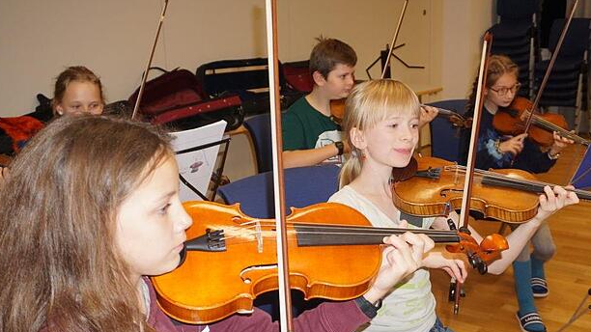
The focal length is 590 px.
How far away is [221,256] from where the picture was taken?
49.7 inches

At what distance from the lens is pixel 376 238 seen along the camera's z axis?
1.34 m

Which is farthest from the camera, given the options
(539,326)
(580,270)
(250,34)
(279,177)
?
(250,34)

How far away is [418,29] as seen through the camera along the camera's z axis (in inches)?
251

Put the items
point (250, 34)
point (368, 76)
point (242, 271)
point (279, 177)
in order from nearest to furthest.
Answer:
1. point (279, 177)
2. point (242, 271)
3. point (250, 34)
4. point (368, 76)

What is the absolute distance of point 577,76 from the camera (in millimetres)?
6114

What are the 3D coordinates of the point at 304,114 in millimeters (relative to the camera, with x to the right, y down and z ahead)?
(44, -246, 2792)

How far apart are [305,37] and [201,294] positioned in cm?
399

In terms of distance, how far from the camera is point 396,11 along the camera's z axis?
602cm

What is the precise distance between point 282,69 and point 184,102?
100cm

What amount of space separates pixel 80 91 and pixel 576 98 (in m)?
5.48

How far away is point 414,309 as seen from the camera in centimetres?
149

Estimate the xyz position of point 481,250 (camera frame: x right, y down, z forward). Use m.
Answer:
(0.44, 0.20, 1.39)

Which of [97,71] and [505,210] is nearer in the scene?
[505,210]

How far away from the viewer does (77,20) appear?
11.4ft

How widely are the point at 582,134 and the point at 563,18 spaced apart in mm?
1342

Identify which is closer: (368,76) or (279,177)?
(279,177)

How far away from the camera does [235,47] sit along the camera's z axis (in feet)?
14.3

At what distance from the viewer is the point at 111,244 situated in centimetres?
87

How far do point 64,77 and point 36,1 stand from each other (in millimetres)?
1075

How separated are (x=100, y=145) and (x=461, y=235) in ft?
3.01

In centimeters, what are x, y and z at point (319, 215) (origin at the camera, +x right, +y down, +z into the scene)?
(6, 12, 145)

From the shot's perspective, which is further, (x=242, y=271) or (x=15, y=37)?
(x=15, y=37)
